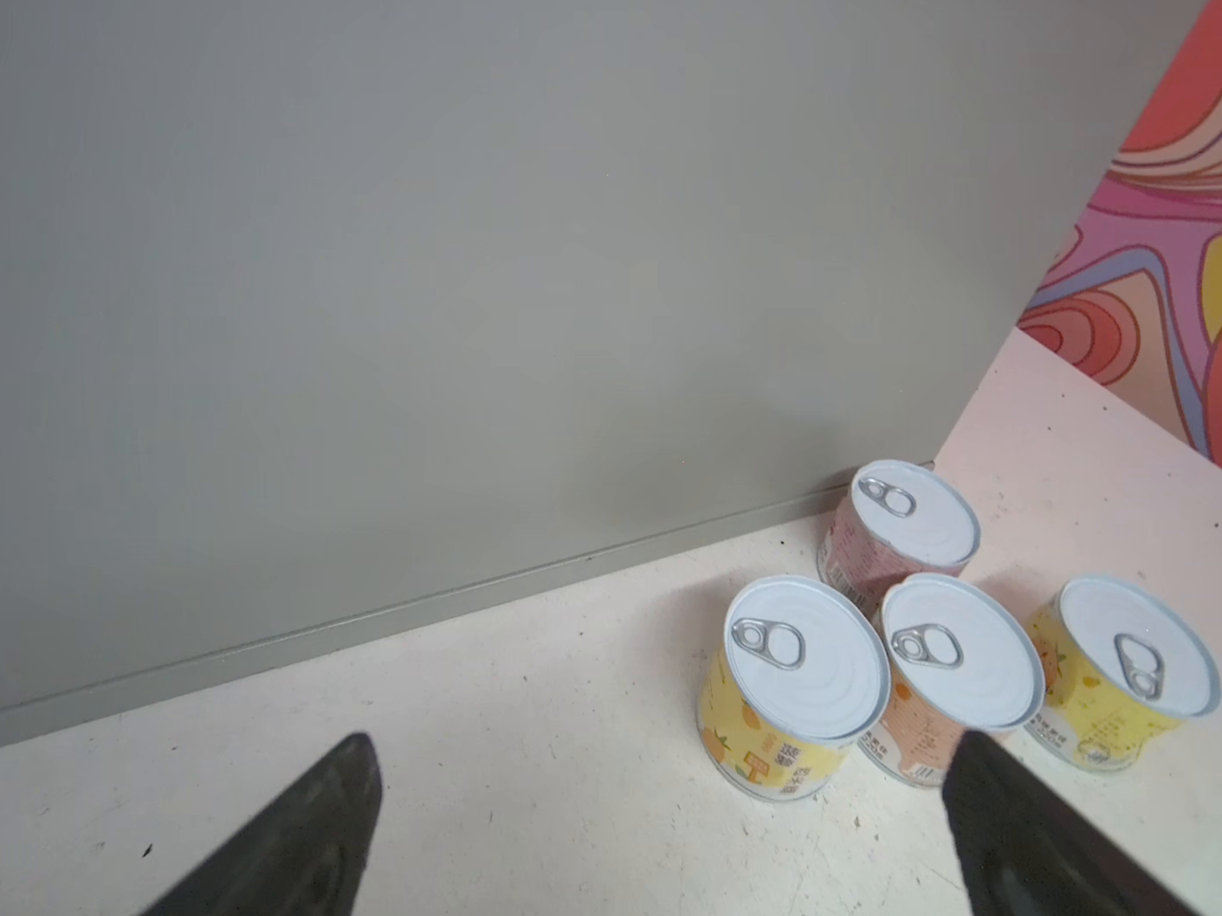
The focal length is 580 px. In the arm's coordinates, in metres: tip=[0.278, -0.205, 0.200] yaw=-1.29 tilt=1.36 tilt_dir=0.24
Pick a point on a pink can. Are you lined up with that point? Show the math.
Pink can: pixel (902, 525)
Going straight down, the gripper lands: below the picture
Gap right in the picture ≈ 0.164 m
Gap up in the picture ≈ 0.183 m
Picture right, in the arm's axes = (cos(yaw), sin(yaw)) = (cos(-1.29), sin(-1.29)) = (0.277, -0.961)
Picture up, in the arm's axes = (-sin(yaw), cos(yaw)) = (0.961, 0.277)
Move = gap right × picture right + gap up × picture up = 0.164 × (0.277, -0.961) + 0.183 × (0.961, 0.277) = (0.221, -0.107) m
Goal = tip + move = (0.278, -0.205) + (0.221, -0.107) = (0.499, -0.312) m
Distance to move = √(0.221² + (-0.107)²) = 0.246 m
Lined up (within 0.02 m)? 0.246 ≥ 0.02, so no
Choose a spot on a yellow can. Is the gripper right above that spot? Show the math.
Yellow can: pixel (1128, 666)
Going straight down, the gripper lands: below the picture
Gap right in the picture ≈ 0.257 m
Gap up in the picture ≈ 0.110 m
Picture right, in the arm's axes = (cos(yaw), sin(yaw)) = (cos(-1.29), sin(-1.29)) = (0.277, -0.961)
Picture up, in the arm's axes = (-sin(yaw), cos(yaw)) = (0.961, 0.277)
Move = gap right × picture right + gap up × picture up = 0.257 × (0.277, -0.961) + 0.110 × (0.961, 0.277) = (0.177, -0.217) m
Goal = tip + move = (0.278, -0.205) + (0.177, -0.217) = (0.455, -0.422) m
Distance to move = √(0.177² + (-0.217)²) = 0.280 m
Lined up (within 0.02 m)? 0.280 ≥ 0.02, so no
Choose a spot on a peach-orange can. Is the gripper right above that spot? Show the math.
Peach-orange can: pixel (966, 669)
Going straight down, the gripper lands: below the picture
Gap right in the picture ≈ 0.168 m
Gap up in the picture ≈ 0.102 m
Picture right, in the arm's axes = (cos(yaw), sin(yaw)) = (cos(-1.29), sin(-1.29)) = (0.277, -0.961)
Picture up, in the arm's axes = (-sin(yaw), cos(yaw)) = (0.961, 0.277)
Move = gap right × picture right + gap up × picture up = 0.168 × (0.277, -0.961) + 0.102 × (0.961, 0.277) = (0.145, -0.133) m
Goal = tip + move = (0.278, -0.205) + (0.145, -0.133) = (0.423, -0.338) m
Distance to move = √(0.145² + (-0.133)²) = 0.197 m
Lined up (within 0.02 m)? 0.197 ≥ 0.02, so no
